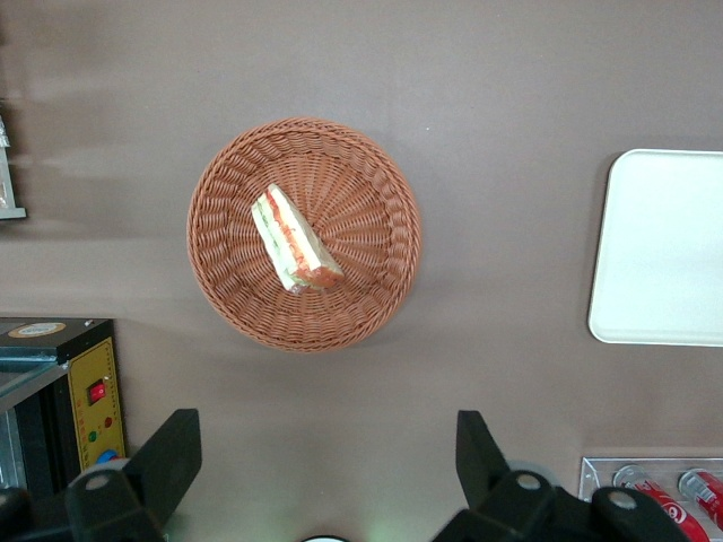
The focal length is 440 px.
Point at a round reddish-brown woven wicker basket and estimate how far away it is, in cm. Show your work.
Pixel: (373, 171)
Edges: (220, 151), (388, 318)
Apparent span = √((388 - 220)² + (318 - 151)²) = 237 px
Physical span ≈ 29.2 cm
Depth = focal length × physical span / apparent span = 440 × 29.2 / 237 = 54.2 cm
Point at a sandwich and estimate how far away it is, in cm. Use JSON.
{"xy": [294, 239], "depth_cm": 50.1}
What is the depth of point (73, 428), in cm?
54.1
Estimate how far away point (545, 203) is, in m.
0.59
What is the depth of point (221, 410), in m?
0.65
